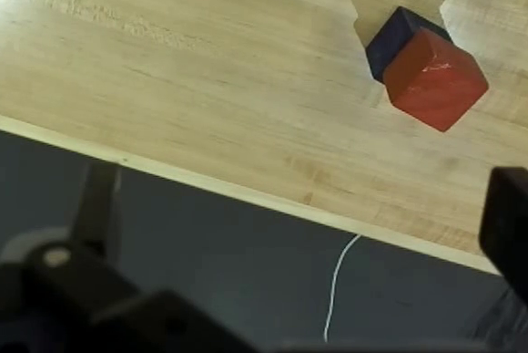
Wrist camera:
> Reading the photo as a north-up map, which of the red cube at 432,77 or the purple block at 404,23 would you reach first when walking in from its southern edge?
the red cube
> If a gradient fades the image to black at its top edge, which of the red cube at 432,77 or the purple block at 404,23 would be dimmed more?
the purple block
